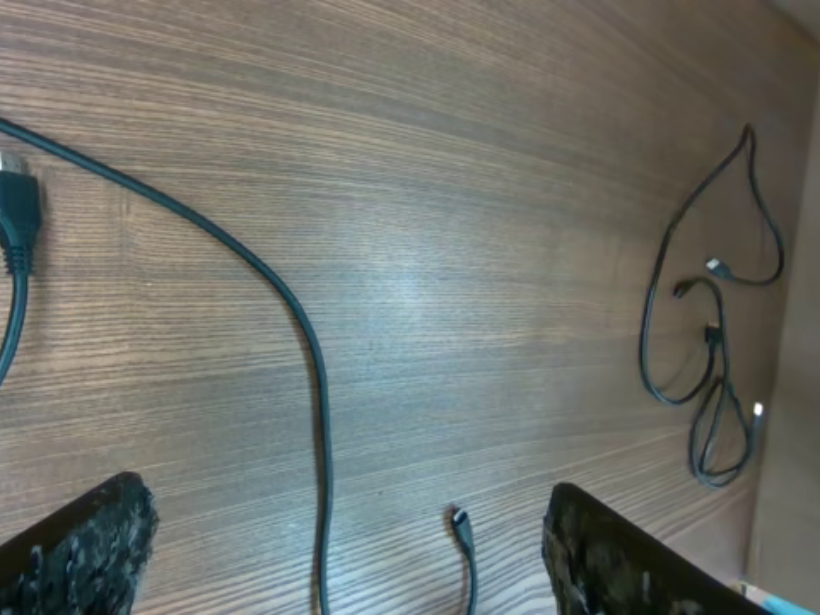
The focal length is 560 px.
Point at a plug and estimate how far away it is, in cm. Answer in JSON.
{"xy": [9, 185], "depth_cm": 22.4}
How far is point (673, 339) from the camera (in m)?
0.613
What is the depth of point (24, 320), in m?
0.242
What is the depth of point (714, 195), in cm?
62.6
